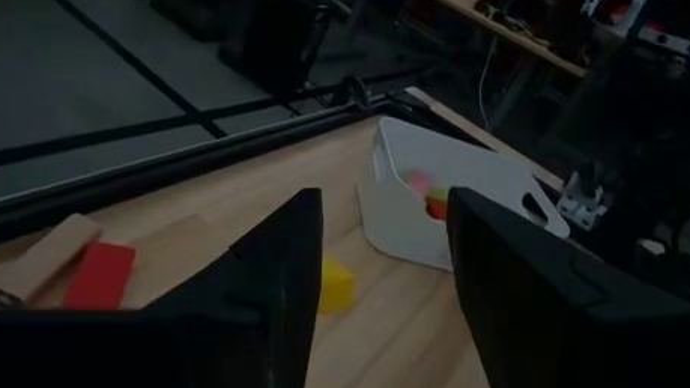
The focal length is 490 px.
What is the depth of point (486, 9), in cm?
288.2
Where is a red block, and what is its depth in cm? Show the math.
Location: (96, 286)
Endpoints: (77, 270), (124, 287)
Span in pixels = √((124 - 77)² + (287 - 270)²) = 50 px
True span ≈ 3.1 cm
Distance from the camera = focal length × true span / span in pixels = 490 × 3.1 / 50 = 30.4 cm
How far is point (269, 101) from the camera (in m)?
2.610
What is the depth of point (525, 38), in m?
2.687
